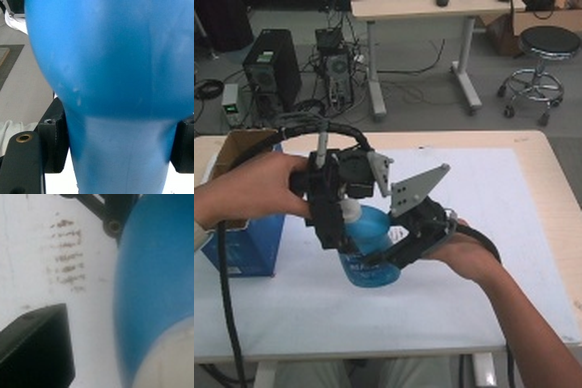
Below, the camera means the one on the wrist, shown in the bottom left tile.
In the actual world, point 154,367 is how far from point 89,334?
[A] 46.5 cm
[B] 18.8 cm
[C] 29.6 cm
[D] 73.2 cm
[C]
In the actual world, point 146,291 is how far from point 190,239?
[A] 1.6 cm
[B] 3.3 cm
[A]
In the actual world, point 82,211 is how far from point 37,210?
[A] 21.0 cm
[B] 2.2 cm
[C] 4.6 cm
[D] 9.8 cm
[C]
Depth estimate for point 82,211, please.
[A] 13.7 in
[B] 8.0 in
[A]
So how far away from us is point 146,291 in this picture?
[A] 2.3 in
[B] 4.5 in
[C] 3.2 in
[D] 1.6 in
[C]
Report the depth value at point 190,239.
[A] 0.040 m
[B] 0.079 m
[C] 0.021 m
[B]
